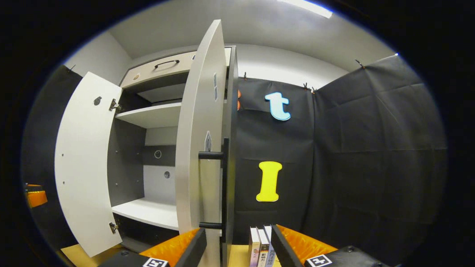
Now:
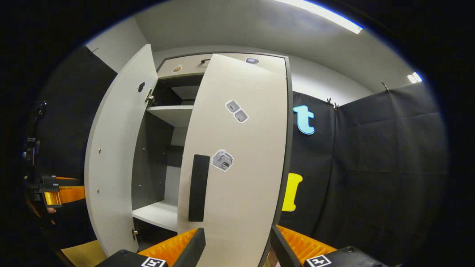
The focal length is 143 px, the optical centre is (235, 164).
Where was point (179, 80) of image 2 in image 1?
[141, 86]
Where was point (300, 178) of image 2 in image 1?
[279, 165]
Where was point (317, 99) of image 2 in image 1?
[291, 85]
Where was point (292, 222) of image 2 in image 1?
[277, 214]
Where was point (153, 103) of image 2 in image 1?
[121, 110]
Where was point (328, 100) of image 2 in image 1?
[304, 85]
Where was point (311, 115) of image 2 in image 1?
[285, 101]
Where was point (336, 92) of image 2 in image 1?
[312, 76]
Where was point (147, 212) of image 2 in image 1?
[128, 209]
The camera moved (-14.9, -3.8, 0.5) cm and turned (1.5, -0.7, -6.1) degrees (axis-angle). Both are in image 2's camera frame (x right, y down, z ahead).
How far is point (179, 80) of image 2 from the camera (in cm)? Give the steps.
In image 1: (141, 86)
Lens distortion: too large to triangulate
Depth by eye ≈ 44.3 cm
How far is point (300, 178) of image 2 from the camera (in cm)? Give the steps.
In image 1: (279, 165)
Lens distortion: too large to triangulate
Depth by eye ≈ 94.1 cm
